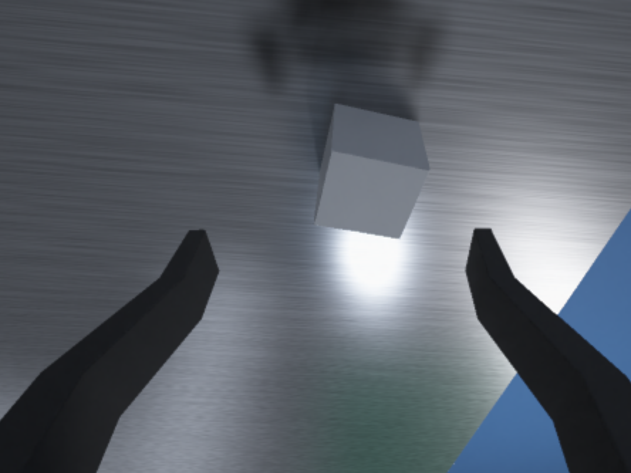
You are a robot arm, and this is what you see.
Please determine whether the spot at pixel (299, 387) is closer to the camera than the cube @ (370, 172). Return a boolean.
false
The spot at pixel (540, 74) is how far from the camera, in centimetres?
17.2cm
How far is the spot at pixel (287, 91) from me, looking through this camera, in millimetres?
189mm
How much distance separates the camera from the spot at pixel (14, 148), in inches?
8.9in
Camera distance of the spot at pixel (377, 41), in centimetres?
17.0cm
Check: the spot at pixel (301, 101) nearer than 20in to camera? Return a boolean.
true
